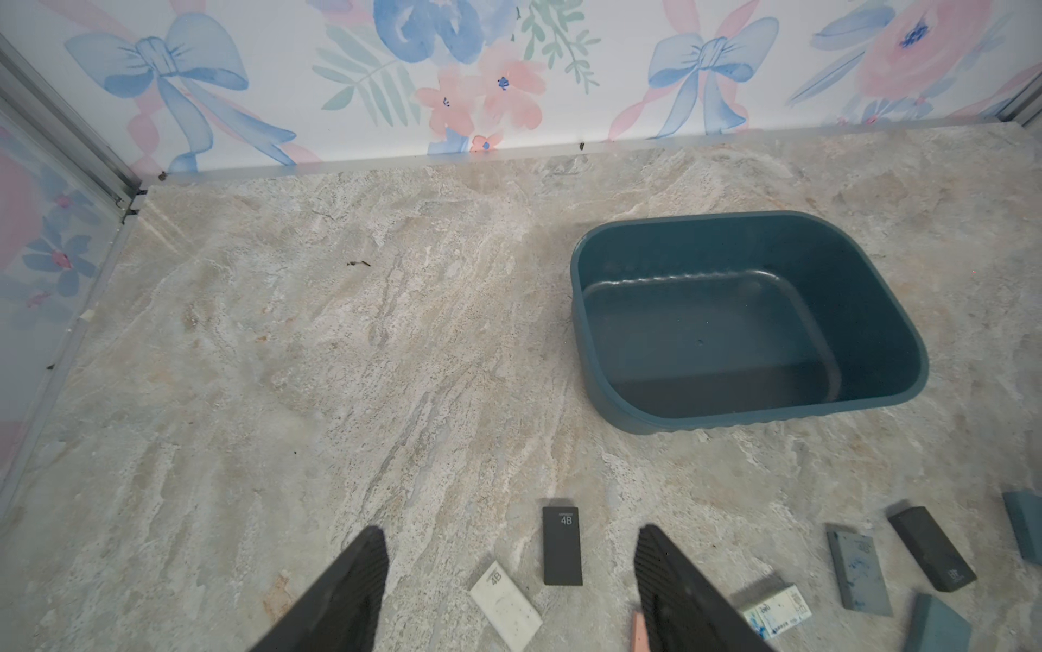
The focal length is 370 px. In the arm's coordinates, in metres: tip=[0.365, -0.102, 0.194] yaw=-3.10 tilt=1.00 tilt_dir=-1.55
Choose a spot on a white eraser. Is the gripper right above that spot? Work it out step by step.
White eraser: at (507, 605)
Going straight down, the gripper lands at: (507, 553)
Offset right in the picture ≈ 0.000 m
Offset up in the picture ≈ -0.027 m
Picture right, in the arm's axes = (cos(yaw), sin(yaw)) = (cos(-3.10), sin(-3.10)) = (-0.999, -0.042)
Picture up, in the arm's axes = (-sin(yaw), cos(yaw)) = (0.042, -0.999)
Move = offset right × picture right + offset up × picture up = 0.000 × (-0.999, -0.042) + (-0.027) × (0.042, -0.999) = (-0.001, 0.027) m
Target = tip + move = (0.365, -0.102) + (-0.001, 0.027) = (0.364, -0.075) m
Distance to move = √((-0.001)² + 0.027²) = 0.027 m
Lined up (within 0.02 m)? 0.027 ≥ 0.02, so no
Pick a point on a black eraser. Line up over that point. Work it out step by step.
Black eraser: at (562, 545)
Going straight down, the gripper lands at: (507, 553)
Offset right in the picture ≈ 0.036 m
Offset up in the picture ≈ 0.004 m
Picture right, in the arm's axes = (cos(yaw), sin(yaw)) = (cos(-3.10), sin(-3.10)) = (-0.999, -0.042)
Picture up, in the arm's axes = (-sin(yaw), cos(yaw)) = (0.042, -0.999)
Move = offset right × picture right + offset up × picture up = 0.036 × (-0.999, -0.042) + 0.004 × (0.042, -0.999) = (-0.036, -0.006) m
Target = tip + move = (0.365, -0.102) + (-0.036, -0.006) = (0.329, -0.108) m
Distance to move = √((-0.036)² + (-0.006)²) = 0.036 m
Lined up to begin with (within 0.02 m)? 0.036 ≥ 0.02, so no
